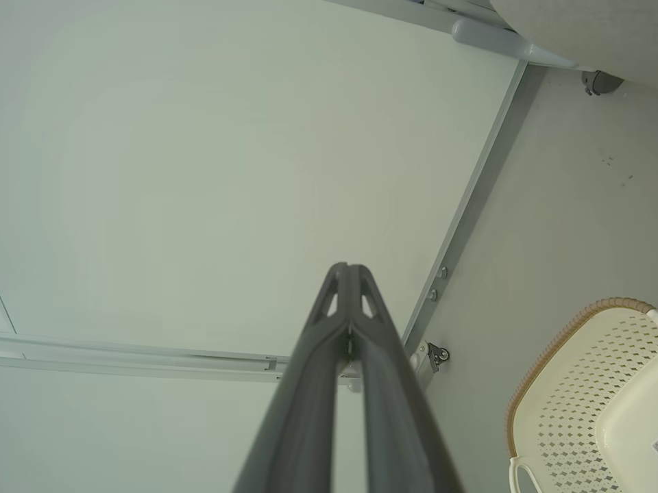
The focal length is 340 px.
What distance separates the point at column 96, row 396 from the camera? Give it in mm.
834
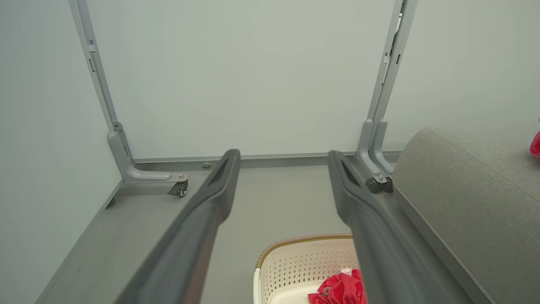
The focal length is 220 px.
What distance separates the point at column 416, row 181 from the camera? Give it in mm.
620
